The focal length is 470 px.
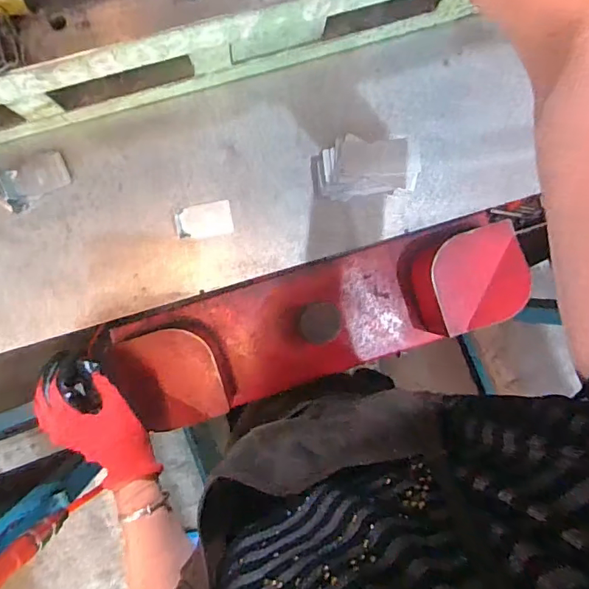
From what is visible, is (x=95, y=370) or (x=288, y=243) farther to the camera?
(x=288, y=243)

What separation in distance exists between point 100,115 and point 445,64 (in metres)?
0.402

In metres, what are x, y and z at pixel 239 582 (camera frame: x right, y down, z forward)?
(-0.031, 0.165, 0.266)

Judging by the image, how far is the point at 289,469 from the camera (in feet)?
1.071

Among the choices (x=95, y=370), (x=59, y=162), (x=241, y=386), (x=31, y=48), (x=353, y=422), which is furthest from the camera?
(x=241, y=386)

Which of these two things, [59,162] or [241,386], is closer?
[59,162]

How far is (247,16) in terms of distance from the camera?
0.413 meters

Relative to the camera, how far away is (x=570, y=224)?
221 millimetres

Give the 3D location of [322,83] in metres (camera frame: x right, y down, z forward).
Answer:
(0.032, -0.245, 0.541)

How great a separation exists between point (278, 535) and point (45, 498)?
0.427 meters

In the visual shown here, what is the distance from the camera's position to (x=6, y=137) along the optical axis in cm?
50.0

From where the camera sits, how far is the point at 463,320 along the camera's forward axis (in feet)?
1.927

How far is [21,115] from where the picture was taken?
47.1 centimetres

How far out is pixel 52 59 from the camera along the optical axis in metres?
0.390

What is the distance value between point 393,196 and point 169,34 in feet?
0.944

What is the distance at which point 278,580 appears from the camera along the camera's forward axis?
0.253 metres

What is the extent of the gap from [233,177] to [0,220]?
0.849 feet

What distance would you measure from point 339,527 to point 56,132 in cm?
49.5

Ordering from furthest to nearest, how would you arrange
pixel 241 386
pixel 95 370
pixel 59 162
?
pixel 241 386, pixel 59 162, pixel 95 370

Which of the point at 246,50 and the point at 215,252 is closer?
the point at 246,50

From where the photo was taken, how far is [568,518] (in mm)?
177

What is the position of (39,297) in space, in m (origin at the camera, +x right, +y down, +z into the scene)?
(-0.283, 0.003, 0.519)

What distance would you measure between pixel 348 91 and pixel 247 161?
0.474ft
